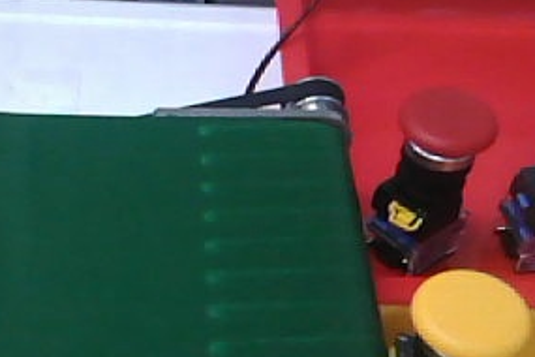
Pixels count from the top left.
Of the yellow button at [472, 316] and the red button at [445, 123], the one nearer the lens is the yellow button.
The red button at [445, 123] is approximately 1.4 in in width.
